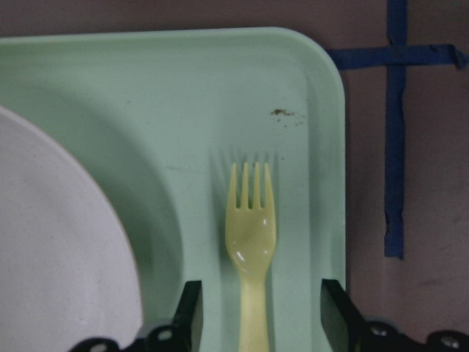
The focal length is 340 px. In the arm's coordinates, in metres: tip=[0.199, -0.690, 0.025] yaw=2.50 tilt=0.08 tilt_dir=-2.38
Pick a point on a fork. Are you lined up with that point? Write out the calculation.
Fork: at (251, 242)
Going straight down, the gripper lands at: (258, 288)
Gap right in the picture ~ -0.004 m
Gap up in the picture ~ 0.025 m
Picture right, in the arm's axes = (cos(yaw), sin(yaw)) = (cos(2.50), sin(2.50)) = (-0.801, 0.598)
Picture up, in the arm's axes = (-sin(yaw), cos(yaw)) = (-0.598, -0.801)
Move = gap right * picture right + gap up * picture up = -0.004 * (-0.801, 0.598) + 0.025 * (-0.598, -0.801) = (-0.012, -0.022) m
New position = tip + move = (0.199, -0.690) + (-0.012, -0.022) = (0.187, -0.712) m
Length of the move = sqrt((-0.012)**2 + (-0.022)**2) = 0.025 m
Lined up (within 0.02 m)? 0.025 >= 0.02, so no
